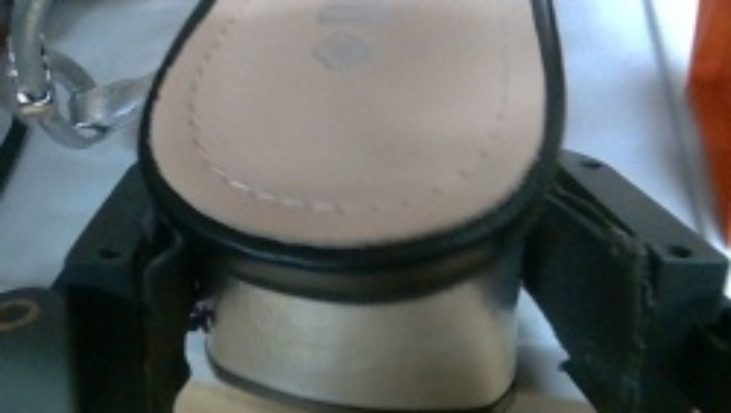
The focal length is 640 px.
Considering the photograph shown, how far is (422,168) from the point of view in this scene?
7.5 cm

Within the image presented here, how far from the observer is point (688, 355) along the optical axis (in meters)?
0.073

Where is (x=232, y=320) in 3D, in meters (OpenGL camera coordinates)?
(-0.017, -0.014, -0.079)

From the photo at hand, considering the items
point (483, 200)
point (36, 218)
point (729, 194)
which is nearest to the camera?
point (483, 200)

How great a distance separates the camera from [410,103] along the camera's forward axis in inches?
3.22

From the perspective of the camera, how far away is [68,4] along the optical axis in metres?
0.182

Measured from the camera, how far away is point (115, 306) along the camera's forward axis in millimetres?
66

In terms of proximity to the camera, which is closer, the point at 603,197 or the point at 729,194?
the point at 603,197

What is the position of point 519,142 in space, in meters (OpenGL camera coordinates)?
(0.018, 0.008, -0.077)

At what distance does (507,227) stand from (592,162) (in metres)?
0.028

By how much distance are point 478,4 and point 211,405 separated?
0.280 ft

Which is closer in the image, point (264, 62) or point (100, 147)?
point (264, 62)

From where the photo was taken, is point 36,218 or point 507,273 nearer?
point 507,273

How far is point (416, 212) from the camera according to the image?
0.071 m

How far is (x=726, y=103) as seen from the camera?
0.121 metres

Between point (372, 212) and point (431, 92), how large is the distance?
21mm

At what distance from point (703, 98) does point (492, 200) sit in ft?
0.266

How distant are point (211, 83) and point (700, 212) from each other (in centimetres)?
9.2

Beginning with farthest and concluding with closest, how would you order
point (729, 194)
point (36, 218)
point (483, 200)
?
point (36, 218), point (729, 194), point (483, 200)

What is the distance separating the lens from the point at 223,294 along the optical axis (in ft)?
0.249

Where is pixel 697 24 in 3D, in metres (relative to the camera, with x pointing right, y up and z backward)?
(0.066, 0.036, -0.130)

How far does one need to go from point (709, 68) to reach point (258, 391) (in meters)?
0.104

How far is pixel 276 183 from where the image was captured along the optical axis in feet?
0.244
